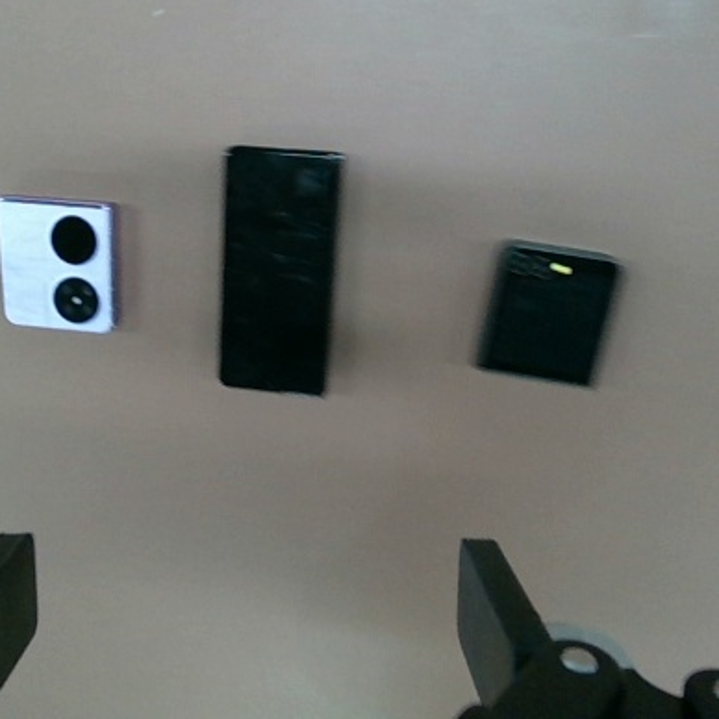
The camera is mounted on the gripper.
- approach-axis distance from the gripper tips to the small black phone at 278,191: 10.8in.
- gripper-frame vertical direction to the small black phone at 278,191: Up.
